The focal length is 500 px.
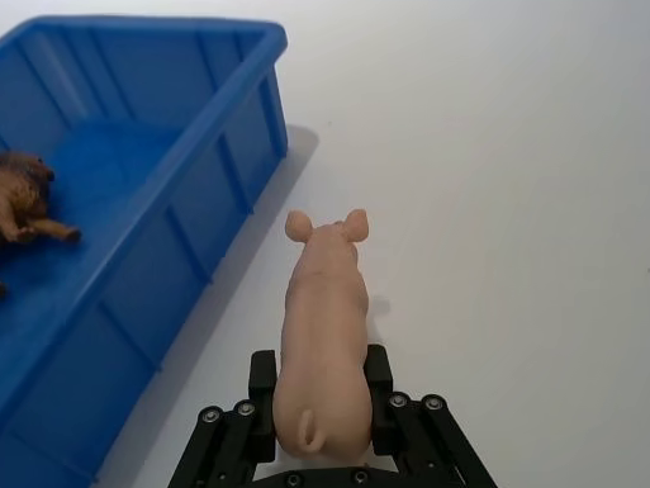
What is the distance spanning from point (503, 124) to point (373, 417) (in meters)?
0.21

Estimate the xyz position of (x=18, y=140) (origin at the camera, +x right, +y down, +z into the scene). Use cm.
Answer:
(-18.8, -6.4, 29.6)

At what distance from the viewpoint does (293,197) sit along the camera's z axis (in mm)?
275

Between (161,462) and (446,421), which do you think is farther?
(161,462)

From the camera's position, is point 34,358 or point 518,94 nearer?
point 34,358

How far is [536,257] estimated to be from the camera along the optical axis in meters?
0.23

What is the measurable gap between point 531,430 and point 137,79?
0.28 metres

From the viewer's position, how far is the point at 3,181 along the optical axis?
25.1 cm

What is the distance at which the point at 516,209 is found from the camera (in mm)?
251

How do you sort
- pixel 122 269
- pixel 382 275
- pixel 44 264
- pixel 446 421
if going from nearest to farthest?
pixel 446 421 → pixel 122 269 → pixel 382 275 → pixel 44 264

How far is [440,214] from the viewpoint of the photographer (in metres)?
0.26

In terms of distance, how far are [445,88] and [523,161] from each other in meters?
0.08

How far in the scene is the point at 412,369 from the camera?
20.3 centimetres

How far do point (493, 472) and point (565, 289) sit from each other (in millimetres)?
87

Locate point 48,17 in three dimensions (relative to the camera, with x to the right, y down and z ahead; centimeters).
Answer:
(-17.0, -14.0, 29.6)

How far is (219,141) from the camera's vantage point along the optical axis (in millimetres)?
220

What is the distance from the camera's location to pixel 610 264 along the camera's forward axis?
22.5cm

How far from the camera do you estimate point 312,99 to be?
1.097 feet

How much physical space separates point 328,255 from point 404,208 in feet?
0.32

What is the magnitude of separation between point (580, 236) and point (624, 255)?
0.02 meters

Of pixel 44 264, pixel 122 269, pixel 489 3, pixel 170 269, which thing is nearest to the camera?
pixel 122 269

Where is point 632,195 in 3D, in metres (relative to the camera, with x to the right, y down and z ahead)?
(0.150, -0.024, 0.248)

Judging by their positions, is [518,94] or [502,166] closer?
[502,166]
